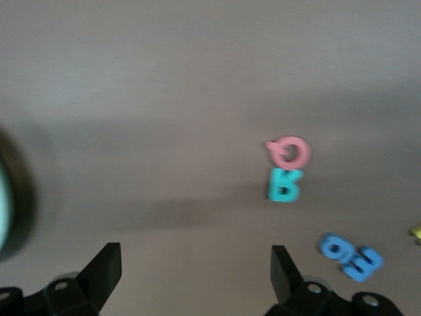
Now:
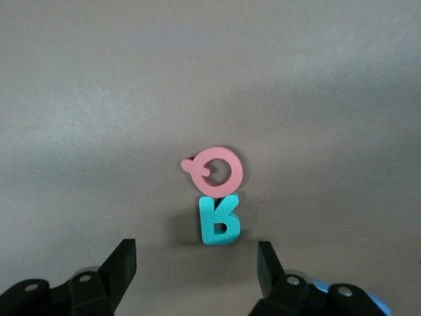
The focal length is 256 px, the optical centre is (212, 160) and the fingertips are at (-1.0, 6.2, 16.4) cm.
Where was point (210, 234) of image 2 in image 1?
[275, 193]
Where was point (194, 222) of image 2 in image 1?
[265, 184]
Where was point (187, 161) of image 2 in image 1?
[270, 142]
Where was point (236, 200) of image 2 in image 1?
[300, 173]
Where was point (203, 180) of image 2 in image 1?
[279, 156]
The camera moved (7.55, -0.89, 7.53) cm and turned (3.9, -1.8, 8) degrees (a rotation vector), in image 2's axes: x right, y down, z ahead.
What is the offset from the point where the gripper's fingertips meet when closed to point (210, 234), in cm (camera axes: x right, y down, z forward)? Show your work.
Match in image 1: (275, 193)
Lens distortion: small
Corrected for the turn = (275, 193) rotated by (-3.9, 1.8, -8) degrees = (290, 201)
Disparity in x = 290 - 210 = 80 px
Pixels from centre = 290 - 212 = 78 px
Depth = (focal length * move right - pixels from centre * move ahead) / disparity = (256 * 7.55 - 78 * 7.53) / 80 = (1932.8 - 587.34) / 80 = 1345.46 / 80 = 16.8 cm
Right of the camera = (x - centre x) * depth / focal length = (210 - 212) * 16.8 / 256 = -0.1 cm
Down from the camera = (y - centre y) * depth / focal length = (234 - 160) * 16.8 / 256 = 4.9 cm
Offset = (right, down, depth) - fingertips = (-0.1, 4.9, 16.8) - (-1.0, 6.2, 16.4) = (0.9, -1.3, 0.4) cm
Between the fingers? maybe
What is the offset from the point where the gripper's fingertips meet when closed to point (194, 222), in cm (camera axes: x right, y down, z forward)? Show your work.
Match in image 1: (265, 184)
Lens distortion: small
Corrected for the turn = (265, 184) rotated by (-3.9, 1.8, -8) degrees = (278, 194)
Disparity in x = 278 - 194 = 84 px
Pixels from centre = 278 - 212 = 66 px
Depth = (focal length * move right - pixels from centre * move ahead) / disparity = (256 * 7.55 - 66 * 7.53) / 84 = (1932.8 - 496.98) / 84 = 1435.82 / 84 = 17.1 cm
Right of the camera = (x - centre x) * depth / focal length = (194 - 212) * 17.1 / 256 = -1.2 cm
Down from the camera = (y - centre y) * depth / focal length = (222 - 160) * 17.1 / 256 = 4.1 cm
Offset = (right, down, depth) - fingertips = (-1.2, 4.1, 17.1) - (-1.0, 6.2, 16.4) = (-0.2, -2.1, 0.7) cm
Between the fingers? no
